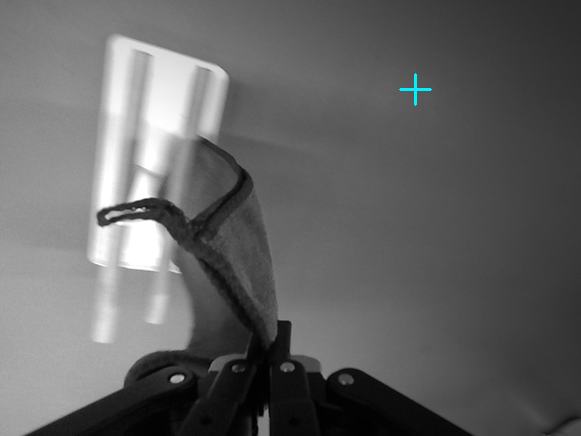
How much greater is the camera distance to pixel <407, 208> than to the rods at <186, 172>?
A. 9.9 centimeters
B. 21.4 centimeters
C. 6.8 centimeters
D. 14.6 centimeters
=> B
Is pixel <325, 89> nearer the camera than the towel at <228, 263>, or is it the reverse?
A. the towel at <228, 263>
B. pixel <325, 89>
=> A
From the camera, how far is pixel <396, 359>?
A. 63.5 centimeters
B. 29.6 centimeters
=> A
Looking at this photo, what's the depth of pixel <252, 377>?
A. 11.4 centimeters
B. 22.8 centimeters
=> A
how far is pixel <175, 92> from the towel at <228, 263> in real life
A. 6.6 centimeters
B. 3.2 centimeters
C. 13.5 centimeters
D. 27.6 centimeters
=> D
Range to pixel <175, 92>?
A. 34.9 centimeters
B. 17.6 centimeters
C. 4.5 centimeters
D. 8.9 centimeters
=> A
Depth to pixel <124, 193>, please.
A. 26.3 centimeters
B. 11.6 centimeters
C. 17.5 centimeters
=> A
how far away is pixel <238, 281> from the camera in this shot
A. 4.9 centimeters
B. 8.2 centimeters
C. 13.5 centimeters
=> C
